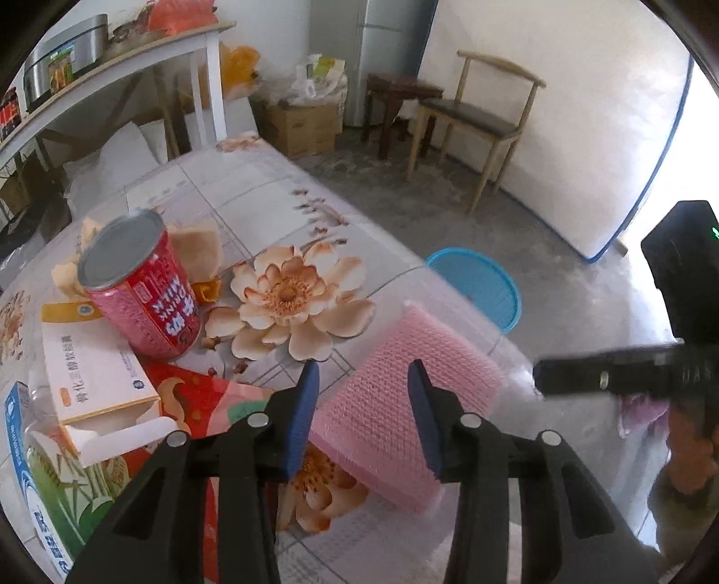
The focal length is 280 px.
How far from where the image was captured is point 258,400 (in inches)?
6.03

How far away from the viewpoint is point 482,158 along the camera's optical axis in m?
1.291

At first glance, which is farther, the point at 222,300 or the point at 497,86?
the point at 497,86

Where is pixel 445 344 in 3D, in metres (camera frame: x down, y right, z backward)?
(0.025, 0.052, -0.161)

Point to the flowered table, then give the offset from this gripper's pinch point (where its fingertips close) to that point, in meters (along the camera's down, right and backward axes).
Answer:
[252, 196], offset (-0.153, -0.120, -0.146)

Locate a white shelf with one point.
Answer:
(112, 77)

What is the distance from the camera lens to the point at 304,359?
0.179 m

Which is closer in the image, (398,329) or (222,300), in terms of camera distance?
(398,329)

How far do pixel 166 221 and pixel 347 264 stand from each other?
0.732ft

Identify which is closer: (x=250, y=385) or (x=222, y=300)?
(x=250, y=385)

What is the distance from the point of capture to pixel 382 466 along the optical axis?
0.407ft

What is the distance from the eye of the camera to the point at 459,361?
15.7 cm

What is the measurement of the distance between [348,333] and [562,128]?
142.2 cm

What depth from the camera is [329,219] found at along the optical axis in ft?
0.849

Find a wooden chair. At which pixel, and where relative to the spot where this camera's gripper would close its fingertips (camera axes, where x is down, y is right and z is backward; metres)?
(476,121), offset (-0.729, 0.448, -0.692)

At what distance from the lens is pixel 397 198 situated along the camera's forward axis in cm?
112.5

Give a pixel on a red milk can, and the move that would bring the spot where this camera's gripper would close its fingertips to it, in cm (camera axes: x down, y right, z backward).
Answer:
[143,301], offset (-3.5, -11.5, 1.6)

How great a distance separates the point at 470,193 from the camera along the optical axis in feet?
4.066

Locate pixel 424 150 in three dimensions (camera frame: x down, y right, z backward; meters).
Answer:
(-0.869, 0.369, -1.375)

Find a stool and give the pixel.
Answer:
(399,102)

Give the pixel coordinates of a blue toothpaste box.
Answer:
(28, 485)

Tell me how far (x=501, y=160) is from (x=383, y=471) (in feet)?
5.079

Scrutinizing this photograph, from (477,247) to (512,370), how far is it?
3.041 feet
